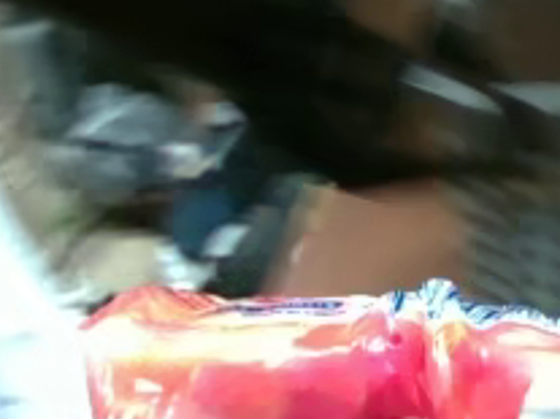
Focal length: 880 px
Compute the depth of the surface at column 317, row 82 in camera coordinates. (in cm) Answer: 26.5 cm
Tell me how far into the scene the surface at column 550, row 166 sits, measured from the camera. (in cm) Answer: 48.9 cm
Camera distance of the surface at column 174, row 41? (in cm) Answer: 26.7 cm
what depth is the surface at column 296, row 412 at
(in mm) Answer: 76 mm
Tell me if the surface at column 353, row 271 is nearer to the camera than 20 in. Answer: no
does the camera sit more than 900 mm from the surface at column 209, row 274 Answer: yes
